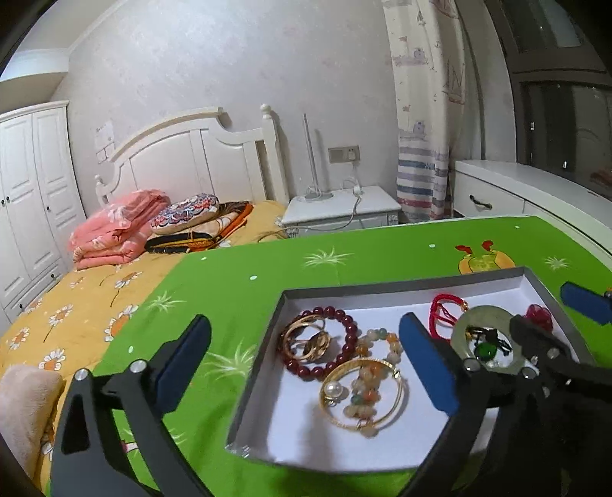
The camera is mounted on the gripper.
Please tell me the depth of the green cartoon-print cloth @ column 291, row 275 as seen from the camera.
approximately 32.1 centimeters
which one closer to camera, the striped curtain @ column 421, row 180 or the shallow grey-rimmed tray @ column 402, row 285?
the shallow grey-rimmed tray
How far from the camera would you say the white nightstand @ column 340, row 214 is?
approximately 96.7 centimeters
nearer the camera? the pearl @ column 332, row 390 or point column 186, row 302
the pearl @ column 332, row 390
Which lies at the greater depth: point column 255, row 183 or point column 446, row 73?
point column 255, row 183
is point column 161, row 194 nearer to camera compared to point column 286, row 102
Yes or no?
no
